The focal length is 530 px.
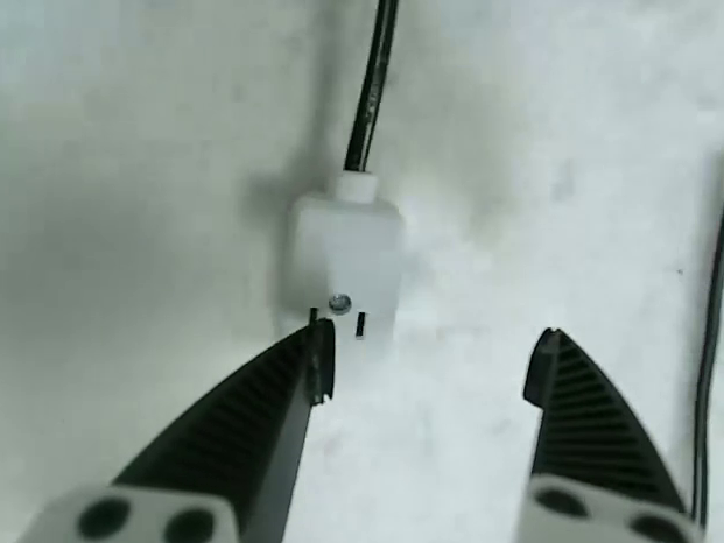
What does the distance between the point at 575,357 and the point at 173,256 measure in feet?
0.35

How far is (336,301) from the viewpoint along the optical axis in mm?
152

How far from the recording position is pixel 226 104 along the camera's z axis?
13.9 cm

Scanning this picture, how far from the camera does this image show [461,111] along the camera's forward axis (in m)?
0.14

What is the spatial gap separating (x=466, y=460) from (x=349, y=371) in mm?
50

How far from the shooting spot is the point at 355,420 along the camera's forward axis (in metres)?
0.17

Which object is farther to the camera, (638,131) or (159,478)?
(638,131)

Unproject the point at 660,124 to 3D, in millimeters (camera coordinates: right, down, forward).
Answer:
(83, -41, 148)

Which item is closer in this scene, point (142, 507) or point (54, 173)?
point (142, 507)

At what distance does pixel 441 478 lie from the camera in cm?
17.4

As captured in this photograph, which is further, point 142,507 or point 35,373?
point 35,373

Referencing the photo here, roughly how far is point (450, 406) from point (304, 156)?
89 mm

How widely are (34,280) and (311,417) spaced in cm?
8.9

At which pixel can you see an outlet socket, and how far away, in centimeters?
(344,253), 14.8 centimeters

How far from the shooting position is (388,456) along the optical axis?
0.17m

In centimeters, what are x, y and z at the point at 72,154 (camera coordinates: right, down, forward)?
(-7.7, -3.1, 14.0)

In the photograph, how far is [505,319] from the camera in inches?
6.34

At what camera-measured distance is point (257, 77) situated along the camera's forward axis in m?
0.14
